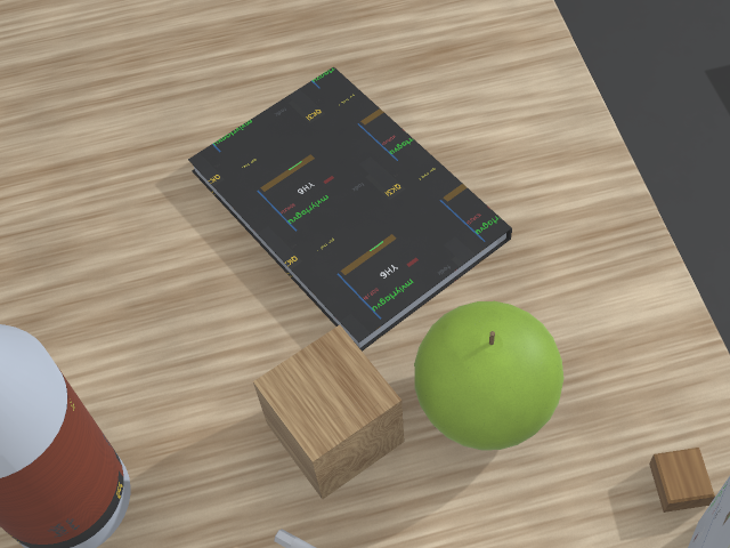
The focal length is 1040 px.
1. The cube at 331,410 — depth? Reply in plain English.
Roughly 20.9 in from the viewpoint.
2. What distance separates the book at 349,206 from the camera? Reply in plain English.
25.5 in, roughly.
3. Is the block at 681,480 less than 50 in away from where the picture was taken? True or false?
True.
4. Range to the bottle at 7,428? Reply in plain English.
It's about 17.2 in away.
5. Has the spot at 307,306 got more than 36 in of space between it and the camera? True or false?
False.
